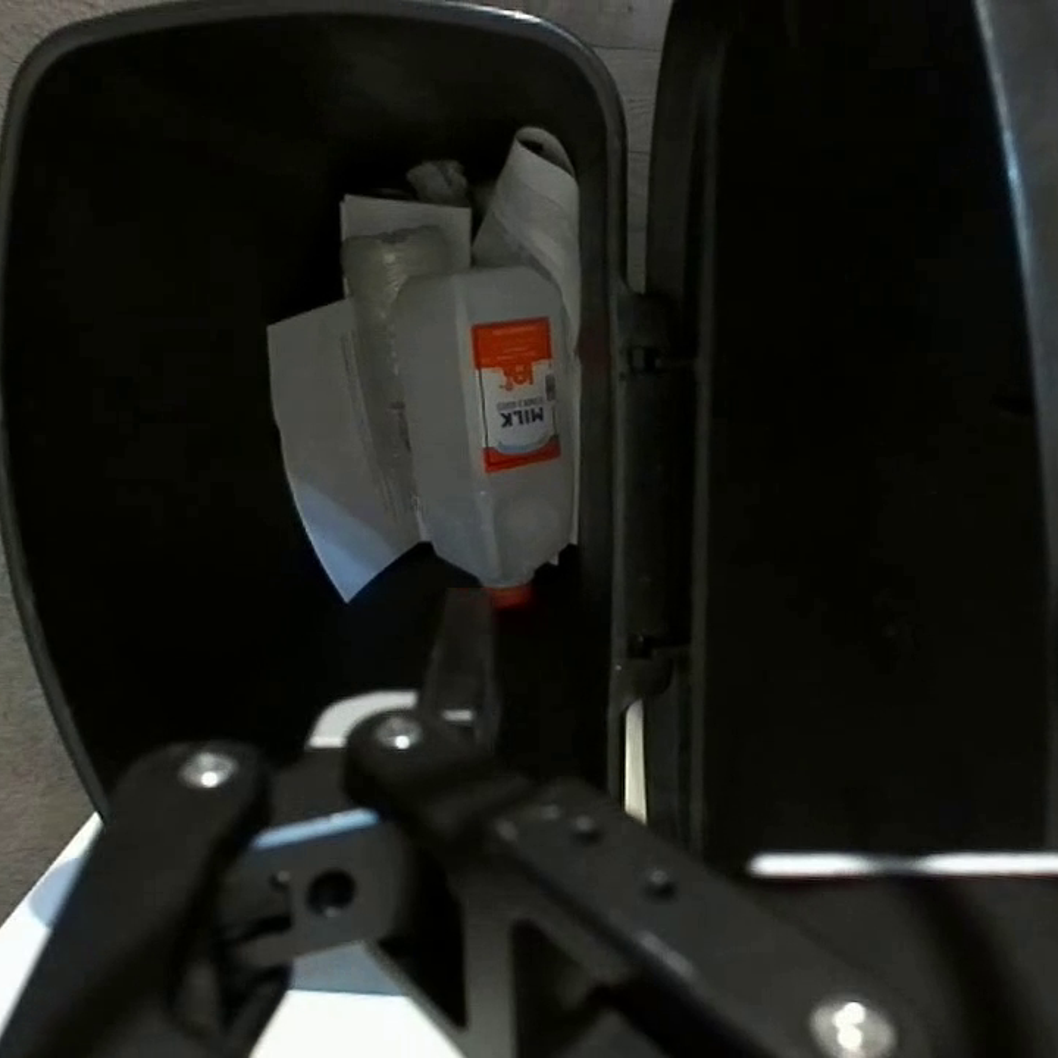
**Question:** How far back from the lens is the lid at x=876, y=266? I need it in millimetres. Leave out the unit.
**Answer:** 289

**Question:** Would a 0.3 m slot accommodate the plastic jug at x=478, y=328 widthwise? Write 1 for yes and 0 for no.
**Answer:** 1

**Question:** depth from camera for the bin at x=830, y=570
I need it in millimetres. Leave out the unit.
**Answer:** 344

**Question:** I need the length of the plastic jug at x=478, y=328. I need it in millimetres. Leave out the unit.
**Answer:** 249

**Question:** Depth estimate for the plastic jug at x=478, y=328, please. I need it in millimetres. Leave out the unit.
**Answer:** 726

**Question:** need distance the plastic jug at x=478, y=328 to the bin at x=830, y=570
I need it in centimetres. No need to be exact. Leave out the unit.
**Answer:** 44

